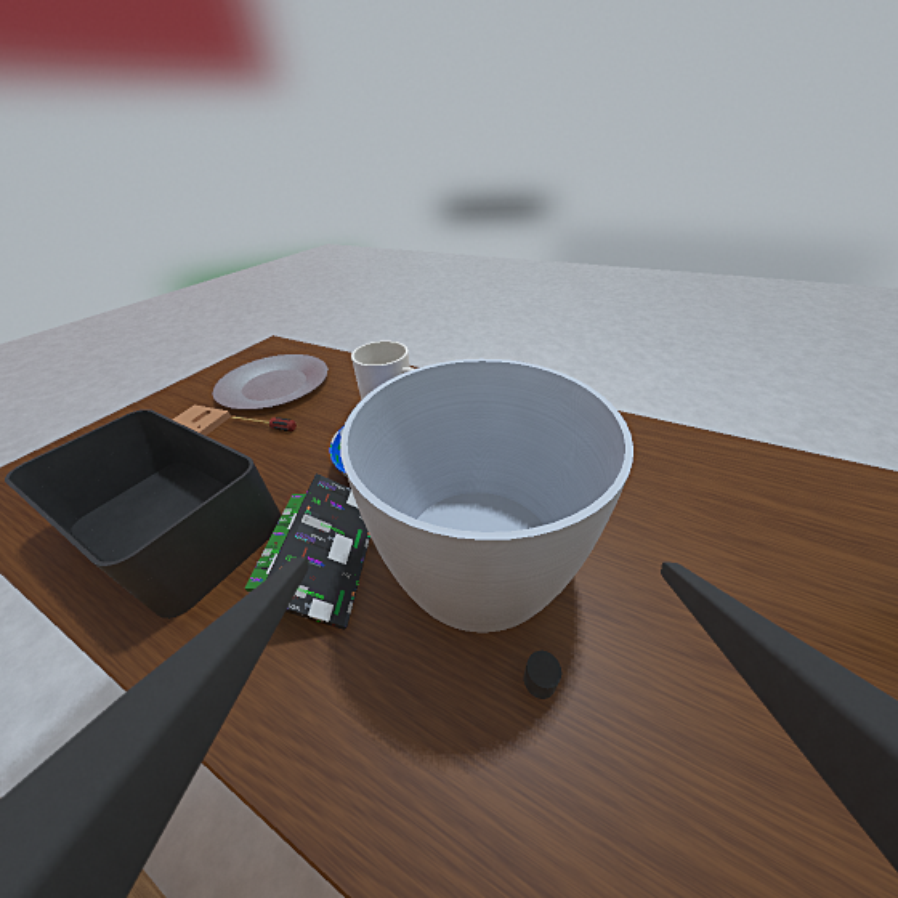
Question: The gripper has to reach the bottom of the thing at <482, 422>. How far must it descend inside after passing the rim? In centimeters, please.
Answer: 16

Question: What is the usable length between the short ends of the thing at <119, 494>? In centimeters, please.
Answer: 23

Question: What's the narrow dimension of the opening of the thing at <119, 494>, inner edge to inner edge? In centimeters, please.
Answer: 14

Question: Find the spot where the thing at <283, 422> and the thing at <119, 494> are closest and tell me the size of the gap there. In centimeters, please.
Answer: 10

